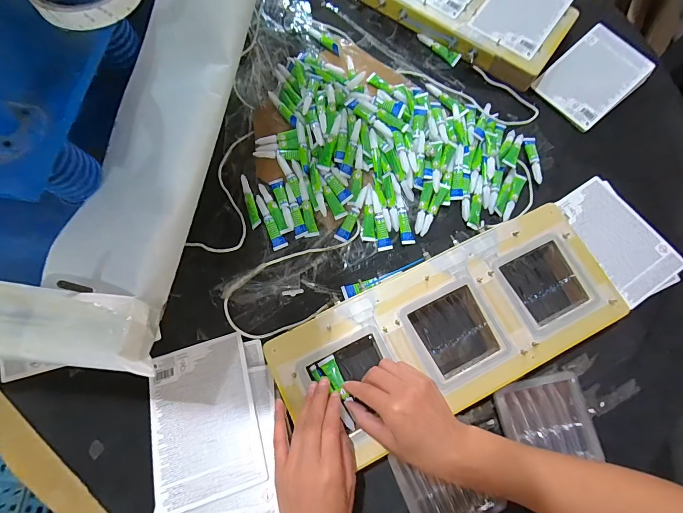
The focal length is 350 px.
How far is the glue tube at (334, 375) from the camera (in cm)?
40.3
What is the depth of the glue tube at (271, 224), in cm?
48.4
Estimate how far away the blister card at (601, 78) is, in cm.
56.5
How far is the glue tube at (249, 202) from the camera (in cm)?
49.1
